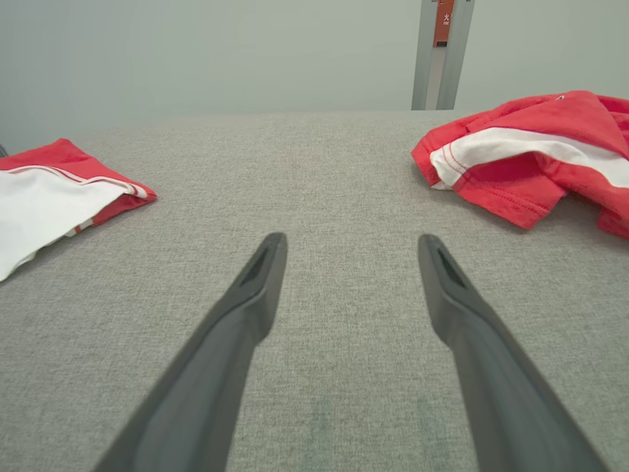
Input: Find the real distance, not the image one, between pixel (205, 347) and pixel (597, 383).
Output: 18.8 centimeters.
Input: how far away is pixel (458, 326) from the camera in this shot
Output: 7.5 centimeters.
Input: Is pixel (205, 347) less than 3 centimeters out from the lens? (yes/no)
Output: No.
